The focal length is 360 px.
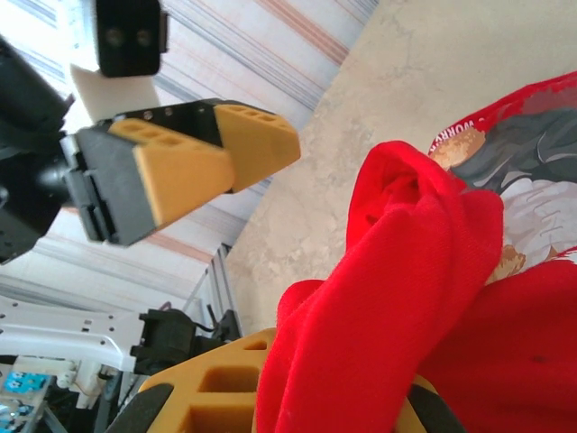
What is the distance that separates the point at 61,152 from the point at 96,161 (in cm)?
10.6

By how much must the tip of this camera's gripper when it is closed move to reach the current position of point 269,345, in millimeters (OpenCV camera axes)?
(-5, -4, -14)

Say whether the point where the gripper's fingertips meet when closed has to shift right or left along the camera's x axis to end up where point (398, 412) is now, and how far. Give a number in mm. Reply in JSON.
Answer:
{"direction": "right", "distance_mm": 17}

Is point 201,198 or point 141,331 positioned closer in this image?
point 201,198

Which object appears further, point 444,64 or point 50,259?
point 50,259

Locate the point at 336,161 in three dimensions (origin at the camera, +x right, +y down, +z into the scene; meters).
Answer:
(0.075, -0.080, 0.532)

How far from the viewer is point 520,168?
25.0 cm

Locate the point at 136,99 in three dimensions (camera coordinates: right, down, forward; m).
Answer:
(-0.088, -0.067, 0.207)

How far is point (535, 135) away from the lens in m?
0.244

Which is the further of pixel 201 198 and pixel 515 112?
pixel 515 112

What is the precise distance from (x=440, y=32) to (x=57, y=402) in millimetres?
3874

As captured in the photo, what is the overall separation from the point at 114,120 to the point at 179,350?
362mm

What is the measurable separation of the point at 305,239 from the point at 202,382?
45.7 centimetres

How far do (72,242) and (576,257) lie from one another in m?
0.804

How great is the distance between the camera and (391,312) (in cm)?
6.1

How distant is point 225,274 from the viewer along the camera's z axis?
72.1 cm

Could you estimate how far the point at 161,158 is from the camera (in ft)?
0.479

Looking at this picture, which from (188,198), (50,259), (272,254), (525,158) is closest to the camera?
(188,198)

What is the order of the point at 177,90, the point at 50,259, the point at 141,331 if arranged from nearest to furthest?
1. the point at 141,331
2. the point at 177,90
3. the point at 50,259

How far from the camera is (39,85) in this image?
224 millimetres

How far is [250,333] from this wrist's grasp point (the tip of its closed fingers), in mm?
476

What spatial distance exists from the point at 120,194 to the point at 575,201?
0.249 meters

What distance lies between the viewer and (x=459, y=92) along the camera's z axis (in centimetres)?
37.6

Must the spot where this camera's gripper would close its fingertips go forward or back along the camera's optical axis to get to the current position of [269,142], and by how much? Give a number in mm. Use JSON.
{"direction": "forward", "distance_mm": 118}

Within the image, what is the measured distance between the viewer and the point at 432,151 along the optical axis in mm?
342

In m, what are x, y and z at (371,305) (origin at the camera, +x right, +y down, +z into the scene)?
(0.015, 0.016, 0.061)

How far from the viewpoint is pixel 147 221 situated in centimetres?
15.8
